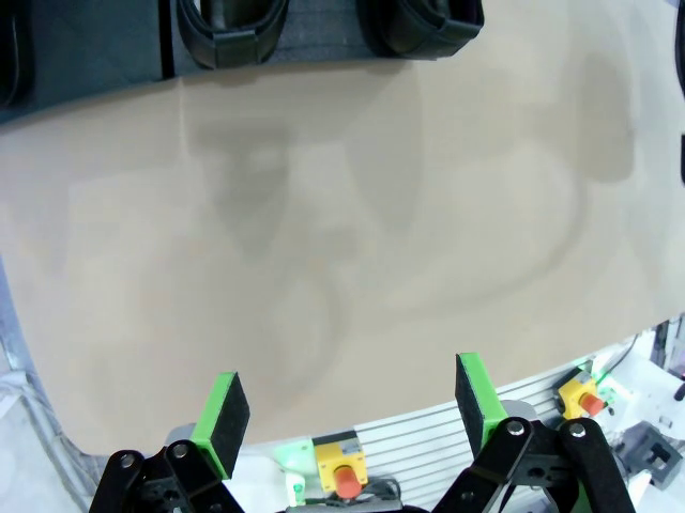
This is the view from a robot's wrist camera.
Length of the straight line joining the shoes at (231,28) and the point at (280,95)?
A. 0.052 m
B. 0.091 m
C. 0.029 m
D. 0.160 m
D

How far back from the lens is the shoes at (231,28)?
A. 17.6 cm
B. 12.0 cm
A

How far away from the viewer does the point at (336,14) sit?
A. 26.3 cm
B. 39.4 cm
A

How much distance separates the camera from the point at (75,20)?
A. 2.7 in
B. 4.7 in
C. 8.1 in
C

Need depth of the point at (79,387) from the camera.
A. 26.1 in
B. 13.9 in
B

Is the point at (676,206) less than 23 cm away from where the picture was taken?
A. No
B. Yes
A

